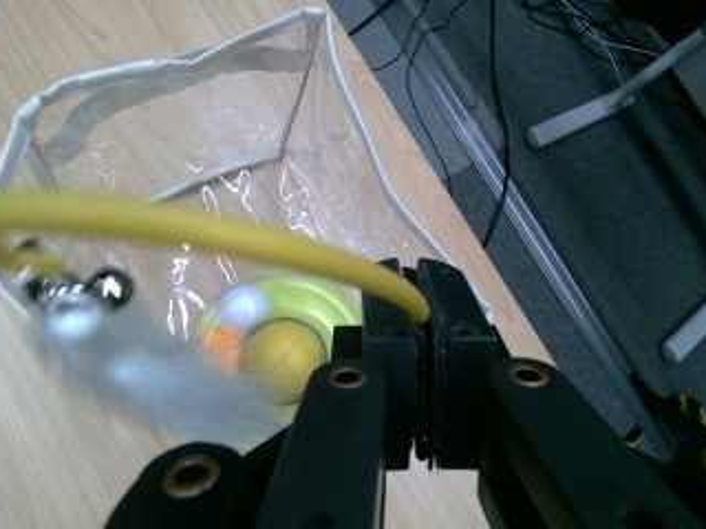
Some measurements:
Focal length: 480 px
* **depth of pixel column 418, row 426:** 8.2 cm.
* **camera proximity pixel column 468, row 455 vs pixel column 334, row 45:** Pixel column 468, row 455.
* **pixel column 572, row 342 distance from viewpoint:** 133.7 cm.
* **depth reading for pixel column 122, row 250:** 42.7 cm.
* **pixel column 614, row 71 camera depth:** 167.9 cm.
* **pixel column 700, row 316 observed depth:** 146.3 cm.
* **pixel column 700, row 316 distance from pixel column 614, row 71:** 89.8 cm.
